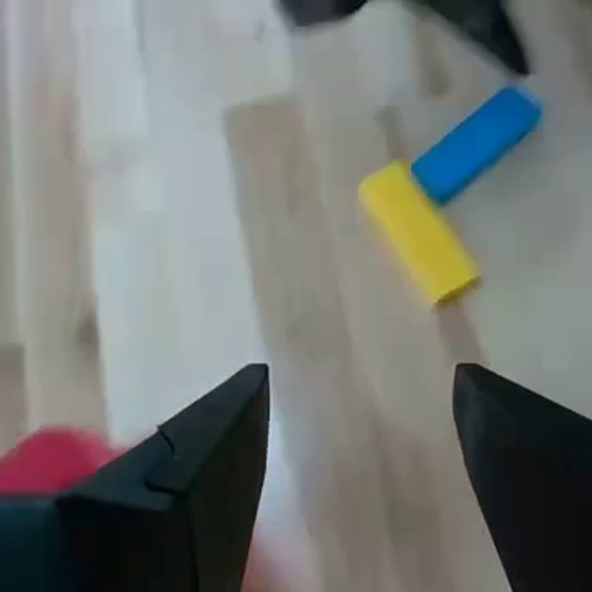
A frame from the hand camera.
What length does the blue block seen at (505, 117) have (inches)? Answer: I'd say 3.0 inches.
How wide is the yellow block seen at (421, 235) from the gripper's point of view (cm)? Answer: Looks like 2.8 centimeters.
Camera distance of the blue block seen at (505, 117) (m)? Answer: Depth: 0.280 meters.
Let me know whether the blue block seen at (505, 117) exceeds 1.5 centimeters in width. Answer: Yes
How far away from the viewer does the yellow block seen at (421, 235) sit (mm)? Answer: Approximately 268 millimeters.
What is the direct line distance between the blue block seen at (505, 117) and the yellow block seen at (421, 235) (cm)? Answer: That's roughly 8.1 centimeters.
